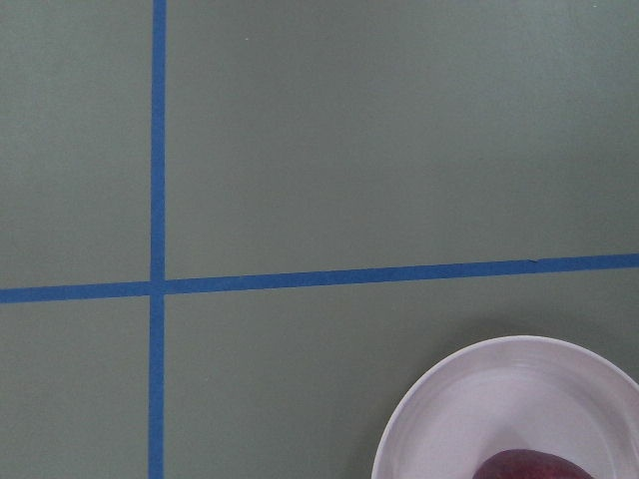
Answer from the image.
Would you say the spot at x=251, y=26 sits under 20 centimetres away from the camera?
no
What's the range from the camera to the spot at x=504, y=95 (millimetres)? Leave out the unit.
353
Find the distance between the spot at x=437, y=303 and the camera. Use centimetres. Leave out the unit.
32.8
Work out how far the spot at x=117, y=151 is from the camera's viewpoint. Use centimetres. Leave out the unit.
34.1
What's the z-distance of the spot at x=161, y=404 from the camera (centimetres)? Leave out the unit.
31.5
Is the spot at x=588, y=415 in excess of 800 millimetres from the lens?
no
